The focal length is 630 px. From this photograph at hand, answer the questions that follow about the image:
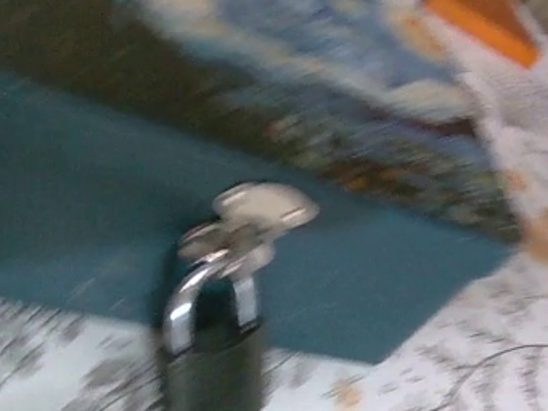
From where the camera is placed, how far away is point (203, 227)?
0.518 feet

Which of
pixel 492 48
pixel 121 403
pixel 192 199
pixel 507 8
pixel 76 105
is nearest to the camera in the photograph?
pixel 76 105

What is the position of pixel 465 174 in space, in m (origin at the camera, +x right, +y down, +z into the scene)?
(0.059, -0.010, 0.191)

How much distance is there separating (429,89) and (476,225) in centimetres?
6.6

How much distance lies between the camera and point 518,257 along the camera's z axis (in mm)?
327

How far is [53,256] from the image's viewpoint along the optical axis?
162 mm

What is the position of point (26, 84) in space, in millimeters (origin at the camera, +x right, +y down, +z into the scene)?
(-46, -22, 126)

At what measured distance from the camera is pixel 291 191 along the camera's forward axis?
0.490 feet

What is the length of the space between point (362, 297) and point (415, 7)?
0.39m

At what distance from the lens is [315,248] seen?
0.548ft

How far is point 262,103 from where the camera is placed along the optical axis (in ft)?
0.53

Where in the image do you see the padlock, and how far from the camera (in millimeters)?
(212, 368), 160 millimeters

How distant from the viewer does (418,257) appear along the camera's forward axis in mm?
174

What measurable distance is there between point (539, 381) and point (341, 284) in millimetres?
140

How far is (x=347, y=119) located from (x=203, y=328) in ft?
0.23

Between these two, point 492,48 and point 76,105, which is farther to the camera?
point 492,48

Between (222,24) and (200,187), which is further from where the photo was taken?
(222,24)

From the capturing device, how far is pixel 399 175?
17.0cm

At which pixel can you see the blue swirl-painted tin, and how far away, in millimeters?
(32, 215), 151 millimeters
